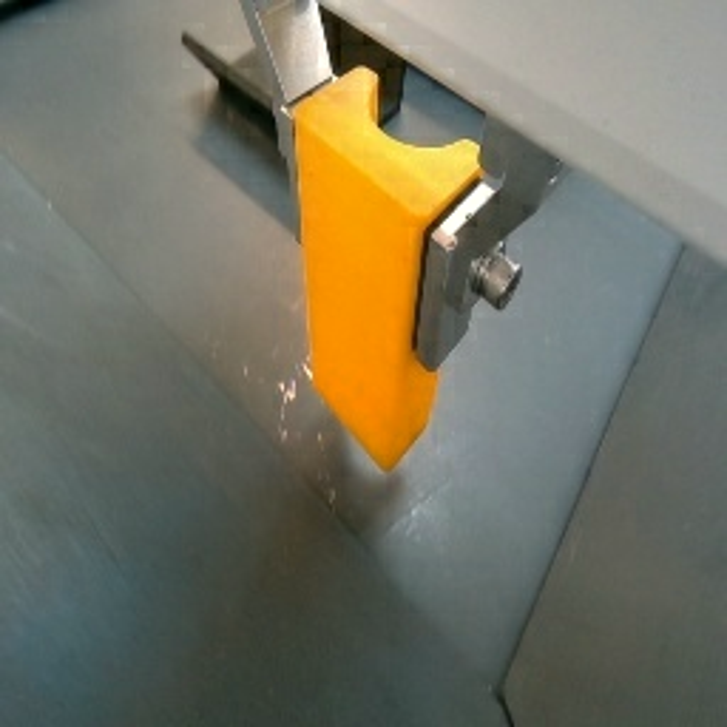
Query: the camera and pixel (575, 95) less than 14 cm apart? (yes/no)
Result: yes
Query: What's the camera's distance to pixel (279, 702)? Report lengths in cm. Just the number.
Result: 11.5
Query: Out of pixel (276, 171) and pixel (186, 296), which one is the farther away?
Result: pixel (276, 171)
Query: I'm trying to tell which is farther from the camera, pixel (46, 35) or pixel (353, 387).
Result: pixel (46, 35)
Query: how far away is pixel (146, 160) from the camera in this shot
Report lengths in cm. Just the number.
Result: 30.0
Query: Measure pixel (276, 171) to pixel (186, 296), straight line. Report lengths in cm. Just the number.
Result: 9.7
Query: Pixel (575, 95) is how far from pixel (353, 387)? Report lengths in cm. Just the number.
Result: 11.3
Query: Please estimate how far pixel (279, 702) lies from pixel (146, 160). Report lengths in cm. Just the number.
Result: 28.0
